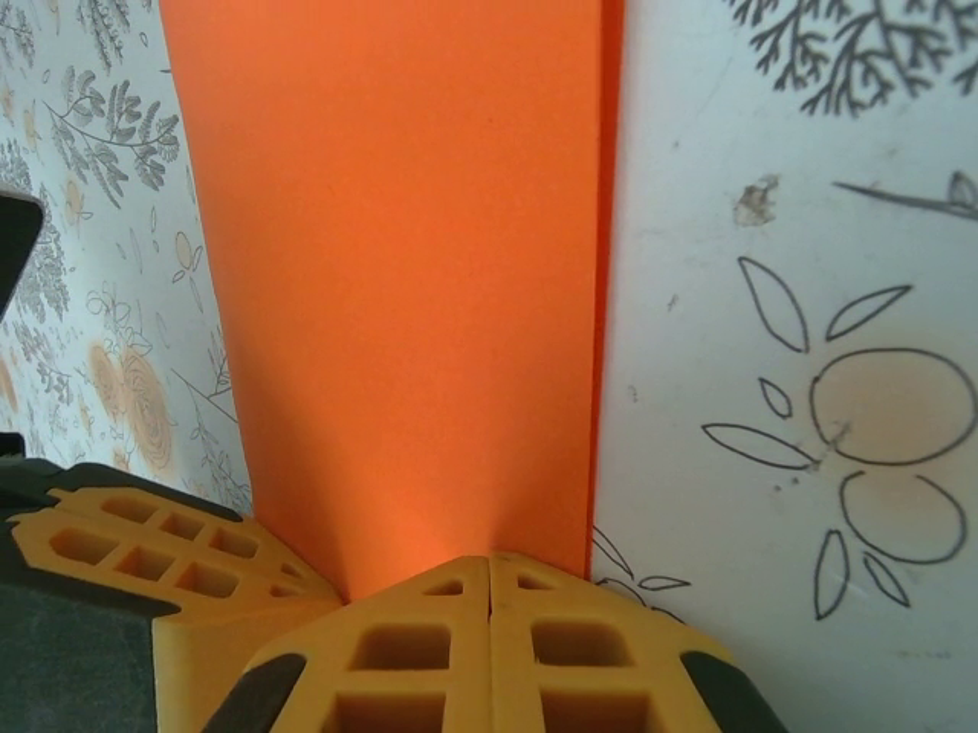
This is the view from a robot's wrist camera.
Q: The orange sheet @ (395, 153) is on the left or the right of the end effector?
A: Left
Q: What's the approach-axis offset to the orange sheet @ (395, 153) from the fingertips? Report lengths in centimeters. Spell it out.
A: Two centimetres
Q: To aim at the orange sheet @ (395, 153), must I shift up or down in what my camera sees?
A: Up
